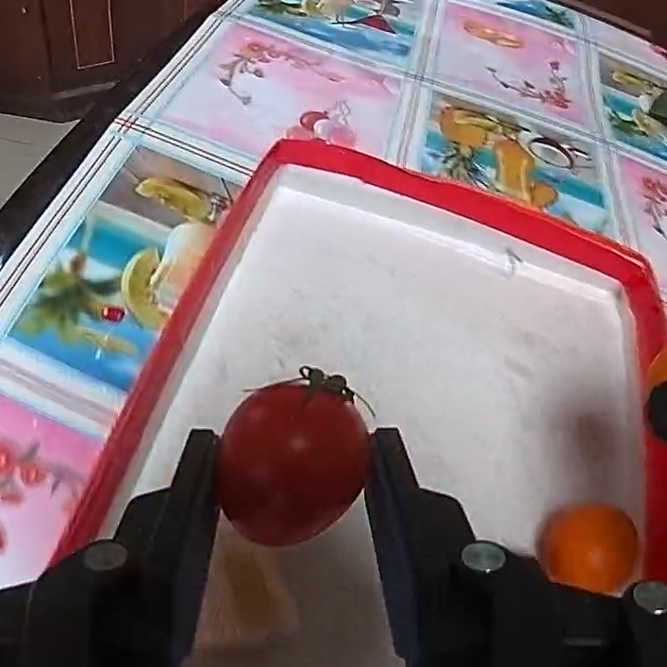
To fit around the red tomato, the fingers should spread three centimetres.
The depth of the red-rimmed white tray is twenty-five centimetres.
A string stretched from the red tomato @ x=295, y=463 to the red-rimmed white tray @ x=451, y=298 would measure seventeen centimetres.
